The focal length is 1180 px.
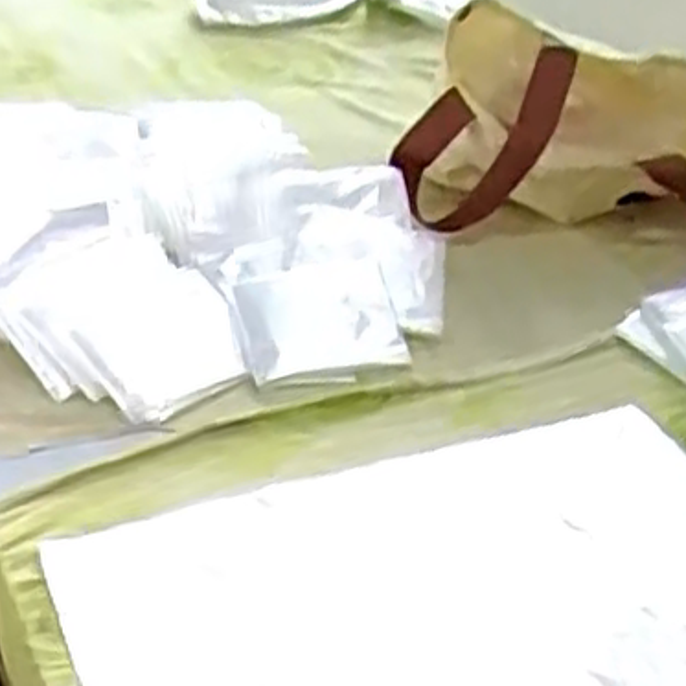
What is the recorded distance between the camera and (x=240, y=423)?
0.573 metres

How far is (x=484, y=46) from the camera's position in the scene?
2.576 feet

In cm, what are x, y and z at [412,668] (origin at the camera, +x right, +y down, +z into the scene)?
(2.7, 12.5, 44.8)

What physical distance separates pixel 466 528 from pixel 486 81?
38.7 centimetres

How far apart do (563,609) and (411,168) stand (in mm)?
362

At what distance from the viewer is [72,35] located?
110.6 cm

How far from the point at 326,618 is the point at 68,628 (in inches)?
4.05

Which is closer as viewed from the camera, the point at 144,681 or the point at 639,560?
the point at 144,681

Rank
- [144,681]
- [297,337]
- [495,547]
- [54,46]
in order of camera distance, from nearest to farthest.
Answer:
[144,681] → [495,547] → [297,337] → [54,46]

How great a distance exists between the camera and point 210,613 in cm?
46.9

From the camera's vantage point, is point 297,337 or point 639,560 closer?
point 639,560

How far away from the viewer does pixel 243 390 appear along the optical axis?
60.0 centimetres

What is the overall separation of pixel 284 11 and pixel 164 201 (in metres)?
0.470

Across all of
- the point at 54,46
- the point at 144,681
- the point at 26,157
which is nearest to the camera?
the point at 144,681

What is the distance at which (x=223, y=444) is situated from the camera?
55.8 centimetres

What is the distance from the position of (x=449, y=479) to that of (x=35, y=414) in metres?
0.202

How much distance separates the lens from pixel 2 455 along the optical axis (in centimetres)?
55.0

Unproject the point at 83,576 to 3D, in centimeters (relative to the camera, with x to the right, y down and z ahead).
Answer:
(-10.8, 9.7, 48.8)

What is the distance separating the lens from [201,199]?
691 millimetres

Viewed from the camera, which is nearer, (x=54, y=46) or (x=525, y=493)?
(x=525, y=493)

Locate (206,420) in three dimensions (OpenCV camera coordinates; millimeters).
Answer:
(-66, 38, 576)

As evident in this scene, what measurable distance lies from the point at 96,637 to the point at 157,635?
2.4 centimetres

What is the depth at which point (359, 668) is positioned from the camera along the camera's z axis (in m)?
0.448
